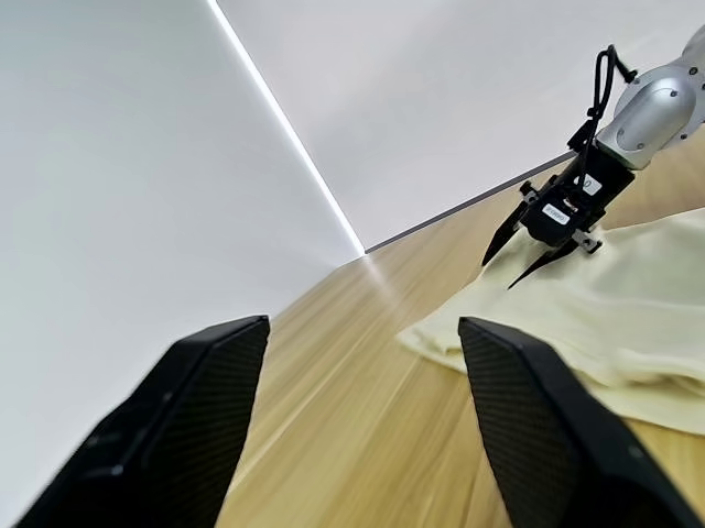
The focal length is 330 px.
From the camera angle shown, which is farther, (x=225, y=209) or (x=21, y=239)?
(x=225, y=209)

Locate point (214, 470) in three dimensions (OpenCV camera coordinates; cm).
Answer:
(-2.9, 3.8, 6.9)

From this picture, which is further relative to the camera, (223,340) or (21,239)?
(21,239)

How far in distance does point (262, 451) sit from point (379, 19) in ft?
2.602

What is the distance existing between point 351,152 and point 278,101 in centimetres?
23.9

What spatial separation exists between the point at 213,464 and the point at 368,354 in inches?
12.40

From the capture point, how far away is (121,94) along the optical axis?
63.7 cm

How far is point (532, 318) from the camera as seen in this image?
0.270m

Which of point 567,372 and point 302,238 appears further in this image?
point 302,238

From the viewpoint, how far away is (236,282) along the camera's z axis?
2.400 feet

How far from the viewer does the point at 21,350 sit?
1.524 feet

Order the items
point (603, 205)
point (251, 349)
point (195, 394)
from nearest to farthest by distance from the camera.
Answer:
point (195, 394) → point (251, 349) → point (603, 205)

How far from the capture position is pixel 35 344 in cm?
47.8

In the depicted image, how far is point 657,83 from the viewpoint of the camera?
23.9cm

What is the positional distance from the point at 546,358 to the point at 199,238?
73.4 centimetres

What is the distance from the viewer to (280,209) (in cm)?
83.2

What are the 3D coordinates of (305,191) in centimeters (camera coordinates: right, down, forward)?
(-14.0, -25.4, 88.9)

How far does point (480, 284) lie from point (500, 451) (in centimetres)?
30.7

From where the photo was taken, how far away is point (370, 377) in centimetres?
33.2

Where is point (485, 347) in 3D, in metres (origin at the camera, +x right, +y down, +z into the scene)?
(0.032, 0.015, 0.084)

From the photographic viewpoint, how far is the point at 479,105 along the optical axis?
2.167ft

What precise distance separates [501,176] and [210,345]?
2.512 ft

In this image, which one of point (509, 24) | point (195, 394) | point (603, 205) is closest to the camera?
point (195, 394)
